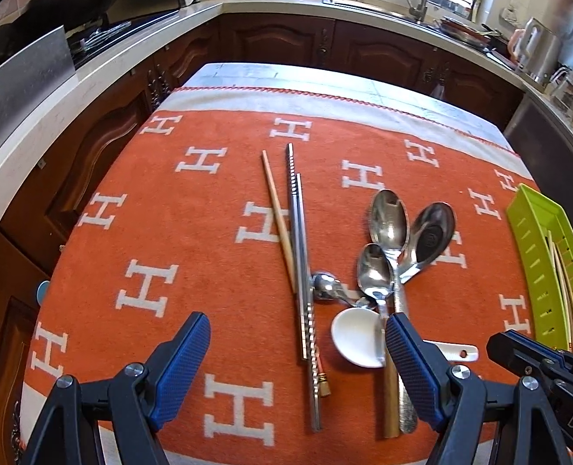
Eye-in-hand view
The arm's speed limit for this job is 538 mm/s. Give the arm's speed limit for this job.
538 mm/s
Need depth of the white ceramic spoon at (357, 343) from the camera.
About 159 mm.
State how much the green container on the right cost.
Can't tell from the photo.
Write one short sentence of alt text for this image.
A robot gripper reaches over spoons and chopsticks on a patterned tablecloth in a kitchen.
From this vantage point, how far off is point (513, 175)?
About 331 mm.
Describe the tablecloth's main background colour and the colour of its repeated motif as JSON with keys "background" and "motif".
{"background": "orange-red", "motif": "white"}
